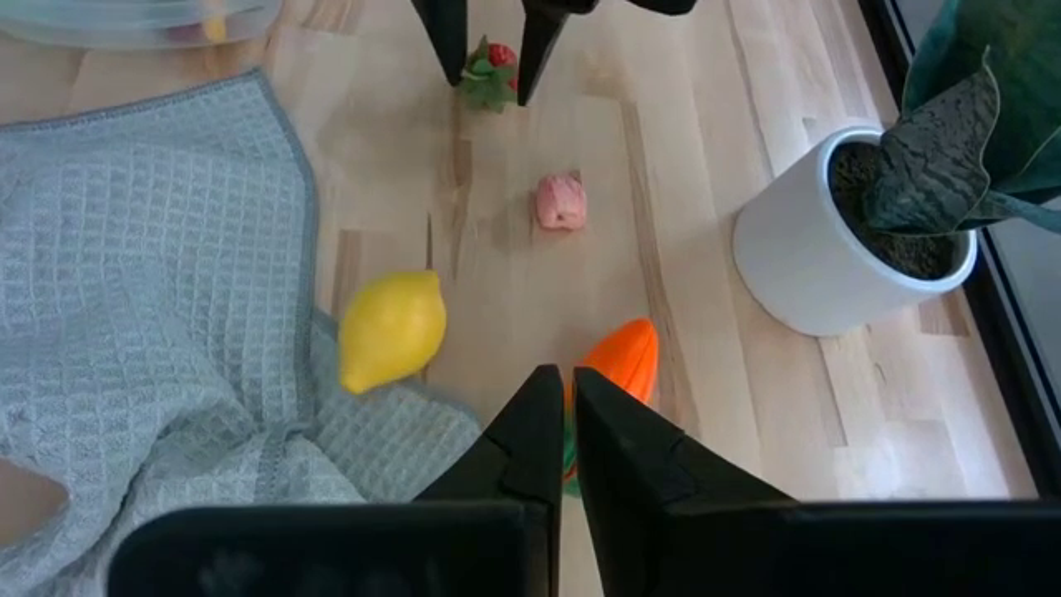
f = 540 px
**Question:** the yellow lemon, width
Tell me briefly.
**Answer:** Looks like 43 millimetres.

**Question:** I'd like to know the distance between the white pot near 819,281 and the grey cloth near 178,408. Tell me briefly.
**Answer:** Best guess: 287 millimetres.

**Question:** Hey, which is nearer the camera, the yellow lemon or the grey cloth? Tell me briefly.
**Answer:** The grey cloth, I think.

